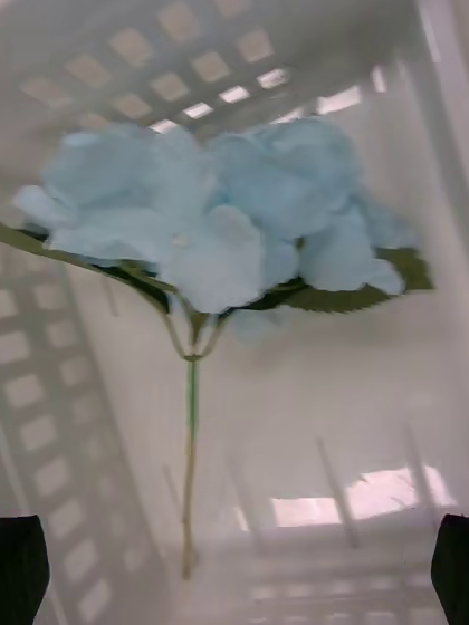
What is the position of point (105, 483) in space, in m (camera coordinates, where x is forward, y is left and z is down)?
(0.277, 0.081, 0.109)

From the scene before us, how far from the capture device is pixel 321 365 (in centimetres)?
25.8

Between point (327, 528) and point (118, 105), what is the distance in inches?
10.81

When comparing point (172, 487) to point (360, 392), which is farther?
point (172, 487)

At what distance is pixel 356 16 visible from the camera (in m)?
0.209

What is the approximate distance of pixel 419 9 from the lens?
0.193 metres

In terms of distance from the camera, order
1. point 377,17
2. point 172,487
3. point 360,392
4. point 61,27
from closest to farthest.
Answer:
point 61,27 < point 377,17 < point 360,392 < point 172,487

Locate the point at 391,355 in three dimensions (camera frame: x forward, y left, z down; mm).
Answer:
(246, -89, 24)

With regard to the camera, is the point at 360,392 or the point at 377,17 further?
the point at 360,392

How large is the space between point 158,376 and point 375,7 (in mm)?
235

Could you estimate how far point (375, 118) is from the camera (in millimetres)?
234

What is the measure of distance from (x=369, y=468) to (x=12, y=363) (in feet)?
0.691

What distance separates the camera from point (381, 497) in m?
0.255

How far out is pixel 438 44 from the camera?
0.191m

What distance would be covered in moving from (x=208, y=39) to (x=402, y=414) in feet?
0.728

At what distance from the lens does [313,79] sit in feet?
0.778

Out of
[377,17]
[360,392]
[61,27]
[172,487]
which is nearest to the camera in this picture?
[61,27]

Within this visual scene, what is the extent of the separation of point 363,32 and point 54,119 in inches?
6.50

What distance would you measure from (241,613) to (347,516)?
0.316 ft

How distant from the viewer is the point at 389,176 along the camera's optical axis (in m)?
0.235

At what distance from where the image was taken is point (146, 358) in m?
0.287

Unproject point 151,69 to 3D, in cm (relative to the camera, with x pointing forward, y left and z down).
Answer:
(21.8, 4.2, -12.2)

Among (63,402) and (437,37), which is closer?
(437,37)
